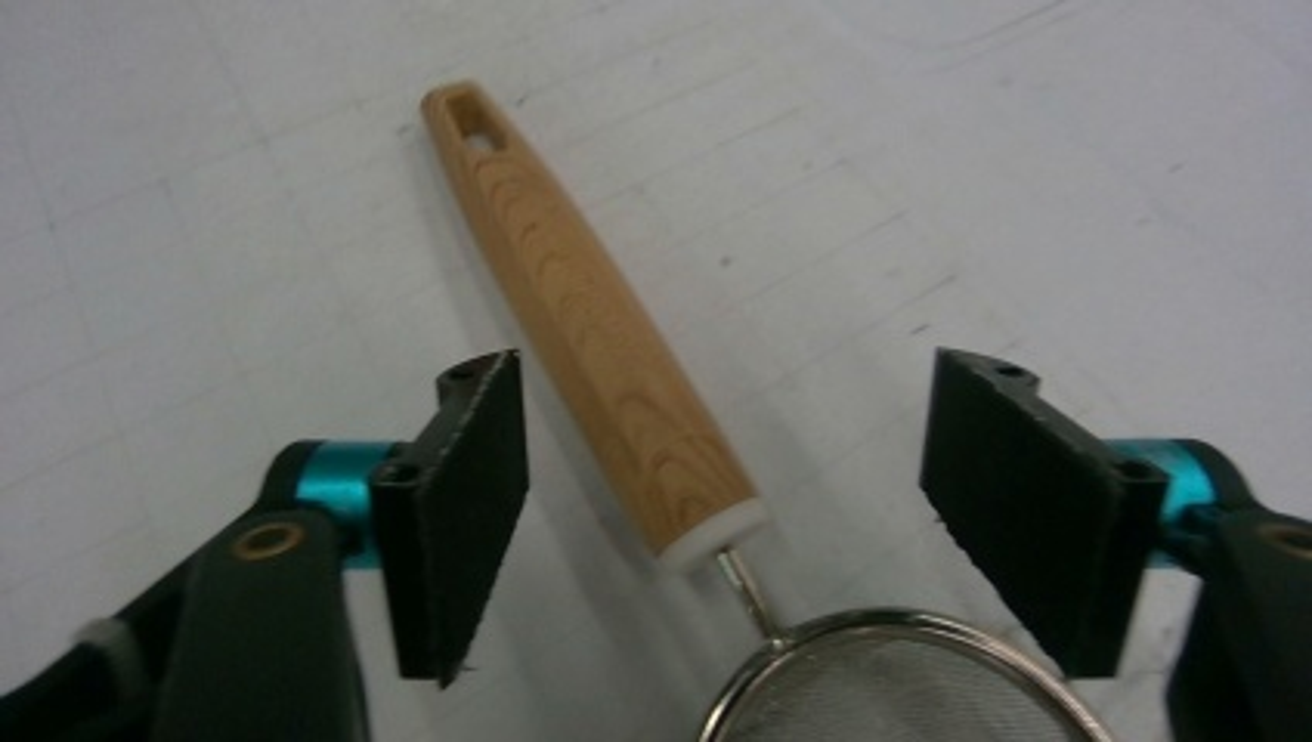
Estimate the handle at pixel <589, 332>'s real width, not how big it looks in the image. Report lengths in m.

0.021 m

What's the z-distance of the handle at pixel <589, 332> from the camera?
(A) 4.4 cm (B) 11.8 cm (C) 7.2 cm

(B) 11.8 cm

